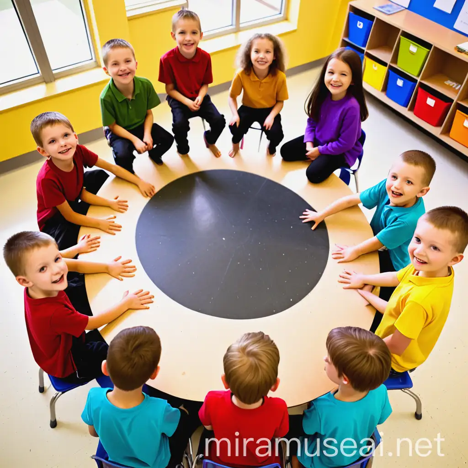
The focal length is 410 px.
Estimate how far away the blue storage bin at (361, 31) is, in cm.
434.8
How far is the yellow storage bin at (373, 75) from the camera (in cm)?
440.2
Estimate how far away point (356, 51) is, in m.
4.551
